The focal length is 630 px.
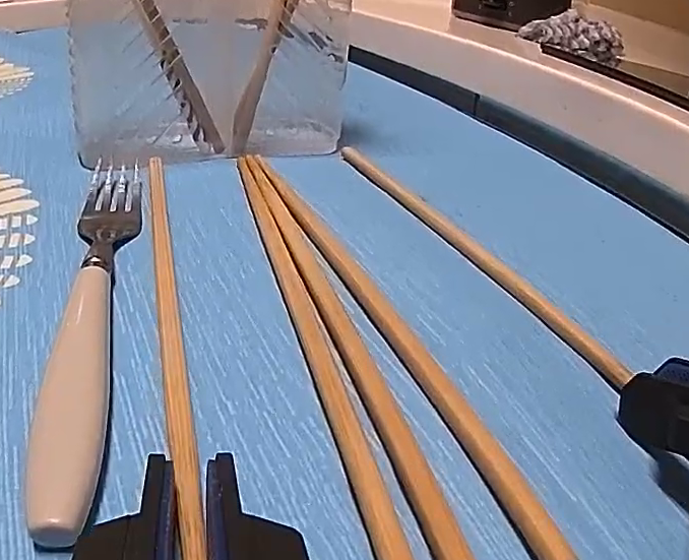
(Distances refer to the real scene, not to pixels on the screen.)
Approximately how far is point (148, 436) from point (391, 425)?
0.06m

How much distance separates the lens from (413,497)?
0.13 m

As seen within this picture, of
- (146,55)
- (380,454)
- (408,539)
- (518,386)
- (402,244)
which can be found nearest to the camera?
(408,539)

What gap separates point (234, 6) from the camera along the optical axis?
285 millimetres

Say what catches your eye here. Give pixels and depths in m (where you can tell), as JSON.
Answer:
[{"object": "clear cup", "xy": [206, 1]}, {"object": "fork", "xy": [79, 389], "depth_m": 0.136}]

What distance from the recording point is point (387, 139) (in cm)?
37.7

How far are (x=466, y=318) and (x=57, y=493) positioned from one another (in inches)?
5.47

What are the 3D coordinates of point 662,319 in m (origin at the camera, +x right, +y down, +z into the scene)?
(0.131, 0.014, 0.231)

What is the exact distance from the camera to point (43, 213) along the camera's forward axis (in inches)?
9.25

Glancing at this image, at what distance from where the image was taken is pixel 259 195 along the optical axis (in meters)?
0.27

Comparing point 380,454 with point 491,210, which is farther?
point 491,210

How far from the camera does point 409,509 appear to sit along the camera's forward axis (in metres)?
0.13

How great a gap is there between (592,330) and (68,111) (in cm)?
33.2

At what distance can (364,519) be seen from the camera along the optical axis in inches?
4.93

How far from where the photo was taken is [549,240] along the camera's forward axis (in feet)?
0.92

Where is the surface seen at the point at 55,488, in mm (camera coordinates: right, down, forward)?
(-57, 42, 111)

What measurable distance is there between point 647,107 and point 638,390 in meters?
0.24

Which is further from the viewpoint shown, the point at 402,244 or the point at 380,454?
the point at 402,244
